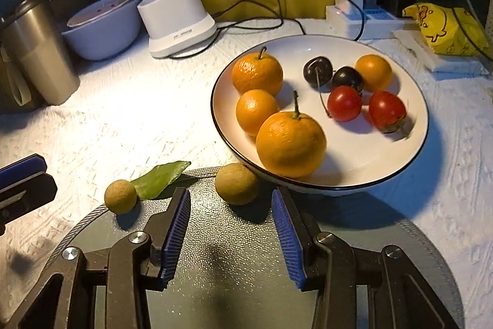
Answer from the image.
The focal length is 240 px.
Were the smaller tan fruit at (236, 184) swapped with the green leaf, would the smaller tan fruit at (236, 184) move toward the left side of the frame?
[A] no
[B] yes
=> B
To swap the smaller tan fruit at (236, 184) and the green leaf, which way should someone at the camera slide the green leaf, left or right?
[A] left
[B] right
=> B
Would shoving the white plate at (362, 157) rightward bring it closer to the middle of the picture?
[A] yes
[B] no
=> B
